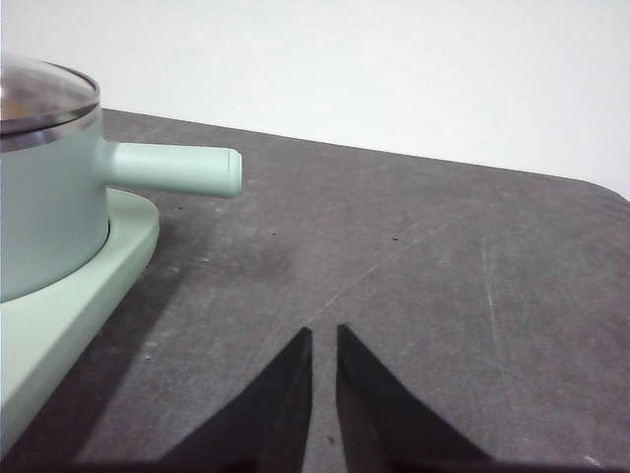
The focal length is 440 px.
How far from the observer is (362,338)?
1.075 feet

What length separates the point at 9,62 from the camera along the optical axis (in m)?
0.29

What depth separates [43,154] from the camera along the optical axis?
0.713ft

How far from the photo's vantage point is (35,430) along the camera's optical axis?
23.0 cm

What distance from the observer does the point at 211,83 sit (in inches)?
27.41

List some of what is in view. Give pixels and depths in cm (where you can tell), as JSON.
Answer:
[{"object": "lid", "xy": [40, 99]}, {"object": "steamer", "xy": [44, 216], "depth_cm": 23.1}]

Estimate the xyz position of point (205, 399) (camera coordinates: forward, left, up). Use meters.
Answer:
(0.263, 0.069, -0.097)

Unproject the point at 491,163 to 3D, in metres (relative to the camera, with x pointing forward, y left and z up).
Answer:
(0.727, -0.276, 0.117)

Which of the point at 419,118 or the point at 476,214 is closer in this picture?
the point at 476,214

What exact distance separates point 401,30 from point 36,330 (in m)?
0.60

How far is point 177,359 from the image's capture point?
28.6 centimetres

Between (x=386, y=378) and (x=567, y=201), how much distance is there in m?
0.65

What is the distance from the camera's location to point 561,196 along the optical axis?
2.163ft

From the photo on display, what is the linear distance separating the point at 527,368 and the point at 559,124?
0.50 meters

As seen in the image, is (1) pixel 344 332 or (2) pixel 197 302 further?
(2) pixel 197 302

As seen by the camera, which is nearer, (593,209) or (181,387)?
(181,387)

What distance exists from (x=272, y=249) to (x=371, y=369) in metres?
0.33

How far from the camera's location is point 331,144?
28.62 inches
